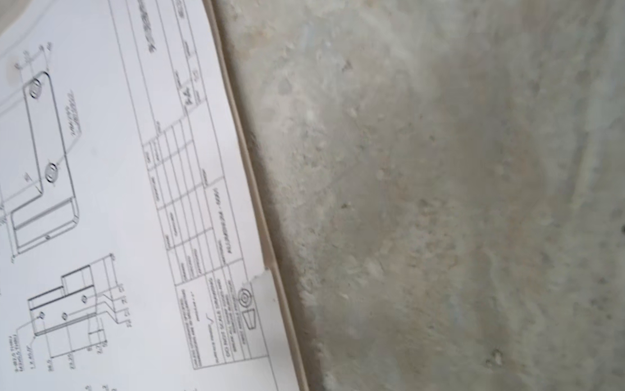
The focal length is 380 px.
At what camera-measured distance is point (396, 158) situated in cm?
10.9

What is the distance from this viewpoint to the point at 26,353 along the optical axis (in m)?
0.191

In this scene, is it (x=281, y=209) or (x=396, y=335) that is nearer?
(x=396, y=335)

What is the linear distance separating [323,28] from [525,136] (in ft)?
0.216

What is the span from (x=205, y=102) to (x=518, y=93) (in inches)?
3.99

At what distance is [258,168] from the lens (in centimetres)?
13.1

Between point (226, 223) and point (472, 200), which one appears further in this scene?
point (226, 223)

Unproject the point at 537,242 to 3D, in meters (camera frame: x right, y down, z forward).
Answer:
(0.054, 0.011, 0.091)

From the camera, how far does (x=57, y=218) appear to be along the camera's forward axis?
182 mm

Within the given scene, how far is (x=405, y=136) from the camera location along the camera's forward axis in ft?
0.356

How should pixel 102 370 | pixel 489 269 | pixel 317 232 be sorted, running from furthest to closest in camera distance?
pixel 102 370 → pixel 317 232 → pixel 489 269

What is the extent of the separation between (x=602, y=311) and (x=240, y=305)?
0.339 ft

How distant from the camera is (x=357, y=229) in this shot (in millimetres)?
113

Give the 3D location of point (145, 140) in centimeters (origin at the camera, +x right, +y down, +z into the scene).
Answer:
(-6.9, -2.0, 15.7)

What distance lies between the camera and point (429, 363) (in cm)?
10.0

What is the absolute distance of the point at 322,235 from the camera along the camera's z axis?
4.64 inches

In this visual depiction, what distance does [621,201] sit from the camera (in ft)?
0.279

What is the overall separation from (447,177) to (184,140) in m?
0.097

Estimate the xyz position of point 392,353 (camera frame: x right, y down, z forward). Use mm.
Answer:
(23, 43, 105)

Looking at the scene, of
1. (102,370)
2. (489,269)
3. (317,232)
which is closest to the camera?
(489,269)

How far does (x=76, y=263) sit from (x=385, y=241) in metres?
0.148

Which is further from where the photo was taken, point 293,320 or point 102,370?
point 102,370

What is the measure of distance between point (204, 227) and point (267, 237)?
0.092 feet
